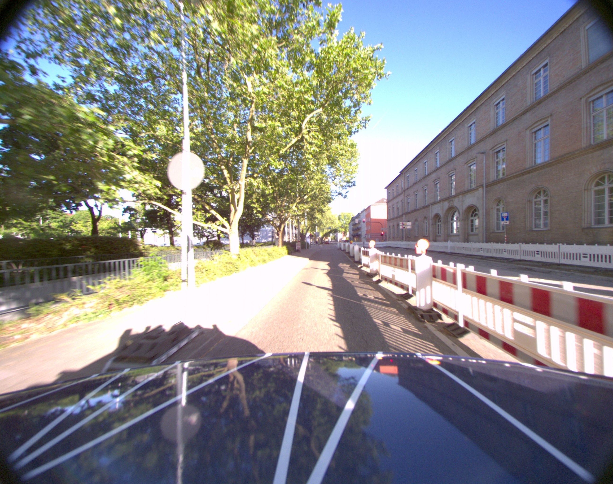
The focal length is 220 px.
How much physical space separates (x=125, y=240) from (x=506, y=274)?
1969 cm

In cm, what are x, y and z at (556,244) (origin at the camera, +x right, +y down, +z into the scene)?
(1489, 2, 1287)

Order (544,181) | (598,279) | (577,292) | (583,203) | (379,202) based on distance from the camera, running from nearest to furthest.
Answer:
1. (577,292)
2. (598,279)
3. (583,203)
4. (544,181)
5. (379,202)

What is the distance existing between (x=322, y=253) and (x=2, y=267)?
23143mm

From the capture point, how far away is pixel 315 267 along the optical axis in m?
14.3

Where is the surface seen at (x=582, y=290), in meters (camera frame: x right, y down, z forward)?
(8.71, 1.46, 6.81)

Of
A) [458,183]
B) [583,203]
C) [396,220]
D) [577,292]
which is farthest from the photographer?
[396,220]

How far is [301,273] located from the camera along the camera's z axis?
38.6ft

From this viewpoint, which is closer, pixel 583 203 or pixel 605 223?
pixel 605 223

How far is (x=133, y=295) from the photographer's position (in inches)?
203

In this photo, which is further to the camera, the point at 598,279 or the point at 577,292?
the point at 598,279

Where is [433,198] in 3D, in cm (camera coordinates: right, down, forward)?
(1636, -596, 2806)

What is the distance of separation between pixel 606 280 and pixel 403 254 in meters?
13.4

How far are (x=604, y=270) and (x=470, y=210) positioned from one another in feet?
43.4

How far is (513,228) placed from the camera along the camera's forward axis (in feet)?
51.9

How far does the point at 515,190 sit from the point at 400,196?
26.9 m

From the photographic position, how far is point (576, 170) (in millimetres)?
11766

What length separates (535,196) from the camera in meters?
14.4

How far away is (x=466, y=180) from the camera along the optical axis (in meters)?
21.3

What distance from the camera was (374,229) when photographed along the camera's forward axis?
6736 centimetres

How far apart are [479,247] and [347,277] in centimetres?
1314

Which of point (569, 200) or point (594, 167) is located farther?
point (569, 200)

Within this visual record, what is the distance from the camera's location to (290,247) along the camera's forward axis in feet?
77.8
